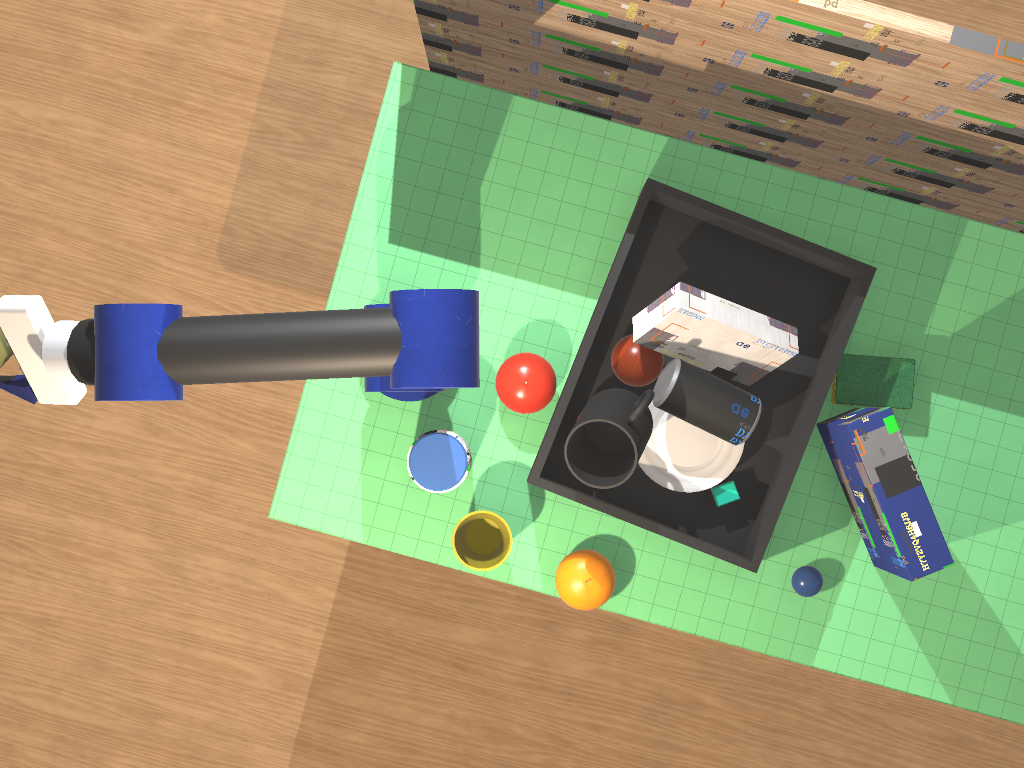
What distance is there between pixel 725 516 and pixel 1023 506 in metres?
0.379

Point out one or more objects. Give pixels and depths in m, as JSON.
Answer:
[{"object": "cup", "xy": [482, 540], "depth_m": 2.849}, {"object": "can", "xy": [707, 402], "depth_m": 2.731}]

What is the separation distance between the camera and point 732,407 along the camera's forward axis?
2.738 m

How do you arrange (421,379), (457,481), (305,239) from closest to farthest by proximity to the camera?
(421,379) < (457,481) < (305,239)

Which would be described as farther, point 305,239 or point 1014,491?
point 305,239

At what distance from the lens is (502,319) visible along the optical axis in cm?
285.7

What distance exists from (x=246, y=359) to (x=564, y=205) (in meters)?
0.610

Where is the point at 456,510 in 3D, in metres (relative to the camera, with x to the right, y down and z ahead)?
(-0.071, 0.161, 2.854)

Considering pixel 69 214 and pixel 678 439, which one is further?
pixel 69 214

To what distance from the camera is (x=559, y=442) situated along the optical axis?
2852 millimetres

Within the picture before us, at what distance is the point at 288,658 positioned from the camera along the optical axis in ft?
12.289

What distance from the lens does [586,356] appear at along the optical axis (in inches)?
107.74

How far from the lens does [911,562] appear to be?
2.580 m

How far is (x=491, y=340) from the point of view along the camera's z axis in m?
2.857

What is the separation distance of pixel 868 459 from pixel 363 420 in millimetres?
659

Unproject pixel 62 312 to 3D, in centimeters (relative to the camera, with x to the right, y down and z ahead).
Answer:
(-75.1, -12.0, 375.5)

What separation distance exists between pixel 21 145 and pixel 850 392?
5.295 feet

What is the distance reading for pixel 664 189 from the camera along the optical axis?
2.740 metres
